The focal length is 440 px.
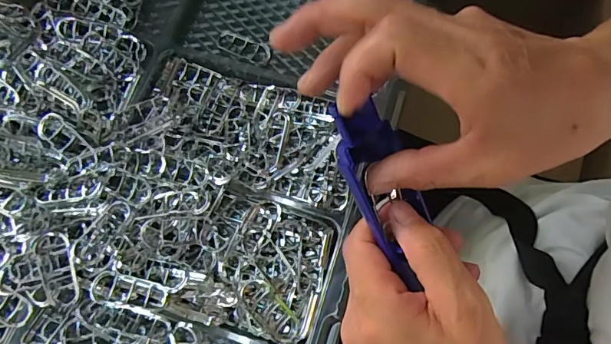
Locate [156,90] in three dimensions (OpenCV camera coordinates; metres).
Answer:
(-0.129, -0.070, 0.378)

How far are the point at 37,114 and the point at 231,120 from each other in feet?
0.504

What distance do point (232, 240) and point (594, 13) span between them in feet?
4.263

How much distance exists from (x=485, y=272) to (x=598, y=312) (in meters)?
0.084

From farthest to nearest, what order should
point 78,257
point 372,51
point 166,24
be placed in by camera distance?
point 166,24 → point 78,257 → point 372,51

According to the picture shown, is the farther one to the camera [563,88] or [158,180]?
[158,180]

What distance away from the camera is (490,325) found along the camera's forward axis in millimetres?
215

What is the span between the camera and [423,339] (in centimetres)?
21.1

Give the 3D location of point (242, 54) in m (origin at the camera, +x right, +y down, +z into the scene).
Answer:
(-0.058, -0.110, 0.409)

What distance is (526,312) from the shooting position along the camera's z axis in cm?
30.2

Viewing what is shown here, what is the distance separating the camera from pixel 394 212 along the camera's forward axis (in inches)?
9.54

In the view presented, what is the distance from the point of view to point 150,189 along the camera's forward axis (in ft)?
1.106

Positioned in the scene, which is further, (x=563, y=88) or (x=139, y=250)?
(x=139, y=250)

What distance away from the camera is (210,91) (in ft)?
1.260

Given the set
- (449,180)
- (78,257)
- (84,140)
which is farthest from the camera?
(84,140)

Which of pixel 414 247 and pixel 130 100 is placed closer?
pixel 414 247

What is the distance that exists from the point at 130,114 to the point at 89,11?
0.130 m

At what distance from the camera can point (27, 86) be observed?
358 millimetres

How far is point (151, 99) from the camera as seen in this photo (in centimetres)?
37.2

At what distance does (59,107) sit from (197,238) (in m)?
0.158

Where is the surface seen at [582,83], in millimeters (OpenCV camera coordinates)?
(130, -42, 206)

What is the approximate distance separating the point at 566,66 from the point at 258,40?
28.0cm

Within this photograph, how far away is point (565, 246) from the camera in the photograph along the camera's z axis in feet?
1.051
